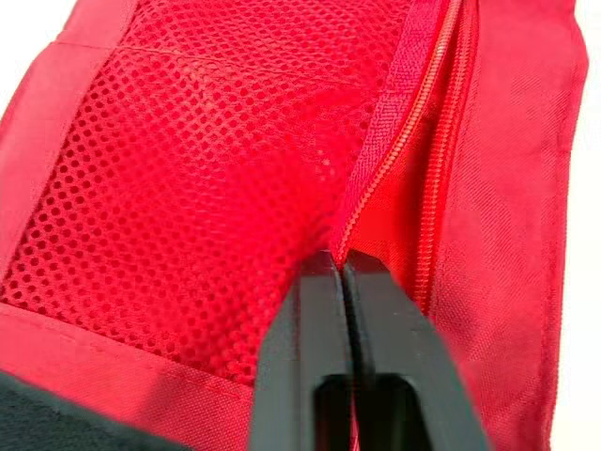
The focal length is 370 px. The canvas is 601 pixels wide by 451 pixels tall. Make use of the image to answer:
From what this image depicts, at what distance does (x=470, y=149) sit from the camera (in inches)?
4.19

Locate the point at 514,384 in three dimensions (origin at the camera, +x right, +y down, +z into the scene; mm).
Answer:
(52, 39, 91)

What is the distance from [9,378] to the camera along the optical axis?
10.3 centimetres

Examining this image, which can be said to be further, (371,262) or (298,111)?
(298,111)

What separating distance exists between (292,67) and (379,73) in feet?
0.091

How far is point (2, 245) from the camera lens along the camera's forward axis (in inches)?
4.41

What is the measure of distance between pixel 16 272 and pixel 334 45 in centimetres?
12.0

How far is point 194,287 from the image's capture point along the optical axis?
103 mm

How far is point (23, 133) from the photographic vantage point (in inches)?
4.85

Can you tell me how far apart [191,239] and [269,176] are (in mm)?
29

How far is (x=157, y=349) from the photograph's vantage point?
0.100 meters

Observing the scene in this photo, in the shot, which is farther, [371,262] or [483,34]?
[483,34]

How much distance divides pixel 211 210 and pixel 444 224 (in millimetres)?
66

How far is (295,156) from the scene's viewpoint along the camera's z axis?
10.9cm

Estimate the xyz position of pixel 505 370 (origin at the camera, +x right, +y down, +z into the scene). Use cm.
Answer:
(5.1, 3.6, 9.1)

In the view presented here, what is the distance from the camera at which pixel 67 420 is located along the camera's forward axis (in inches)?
3.93

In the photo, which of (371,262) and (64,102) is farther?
(64,102)

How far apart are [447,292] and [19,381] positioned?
0.120m

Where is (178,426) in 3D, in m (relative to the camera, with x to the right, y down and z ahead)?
(-0.032, 0.052, 0.095)

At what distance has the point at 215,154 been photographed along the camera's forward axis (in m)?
0.113
